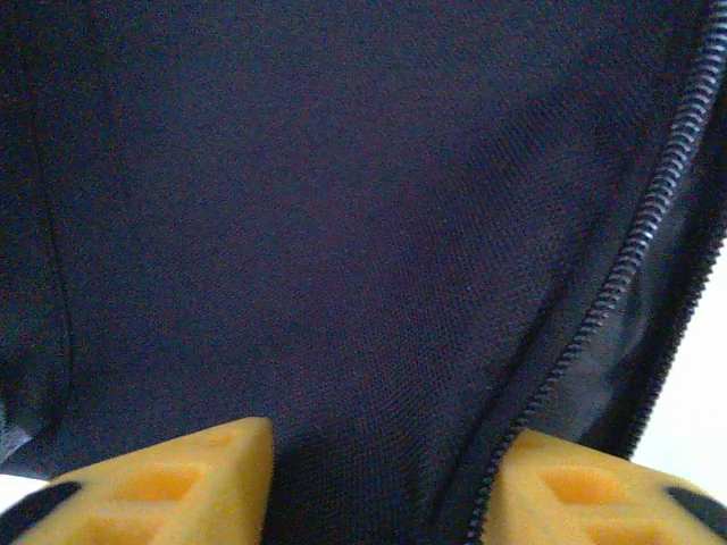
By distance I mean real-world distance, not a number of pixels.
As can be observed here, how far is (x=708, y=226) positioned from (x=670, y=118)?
2.1cm

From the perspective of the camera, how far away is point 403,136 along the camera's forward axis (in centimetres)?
10.0

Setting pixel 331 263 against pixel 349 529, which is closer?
pixel 349 529

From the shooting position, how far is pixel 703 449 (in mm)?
159

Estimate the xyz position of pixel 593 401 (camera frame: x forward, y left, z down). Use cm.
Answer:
(8.4, -4.3, 2.4)

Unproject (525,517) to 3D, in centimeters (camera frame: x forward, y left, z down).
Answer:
(6.2, -2.3, 3.4)

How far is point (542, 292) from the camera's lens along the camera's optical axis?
73 mm

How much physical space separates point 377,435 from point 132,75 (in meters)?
0.116

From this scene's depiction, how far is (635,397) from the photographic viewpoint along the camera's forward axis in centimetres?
8.3

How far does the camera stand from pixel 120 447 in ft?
0.478

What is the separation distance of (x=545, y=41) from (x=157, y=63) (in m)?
0.098

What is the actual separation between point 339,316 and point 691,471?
0.151 metres

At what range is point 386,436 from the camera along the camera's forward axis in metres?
0.087

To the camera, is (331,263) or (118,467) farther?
(331,263)

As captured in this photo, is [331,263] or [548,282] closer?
[548,282]

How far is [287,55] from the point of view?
10.8cm

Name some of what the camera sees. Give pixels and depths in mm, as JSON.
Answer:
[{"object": "black zipper", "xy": [636, 250], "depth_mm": 66}]

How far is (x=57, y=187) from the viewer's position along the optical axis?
13.8 cm
